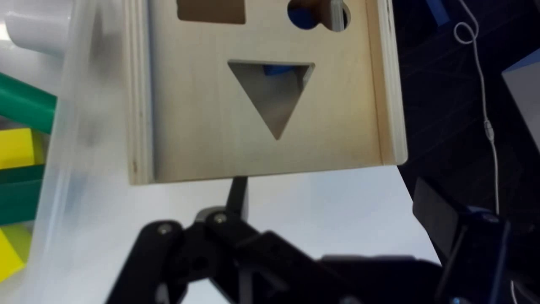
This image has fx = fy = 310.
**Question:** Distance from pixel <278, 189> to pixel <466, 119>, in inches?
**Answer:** ~51.2 inches

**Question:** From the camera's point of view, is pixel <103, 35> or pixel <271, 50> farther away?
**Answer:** pixel <103, 35>

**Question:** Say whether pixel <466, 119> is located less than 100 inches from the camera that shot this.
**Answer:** yep

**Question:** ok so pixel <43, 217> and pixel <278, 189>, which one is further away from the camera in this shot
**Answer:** pixel <278, 189>

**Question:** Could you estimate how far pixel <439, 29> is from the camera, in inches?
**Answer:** ~50.3 inches

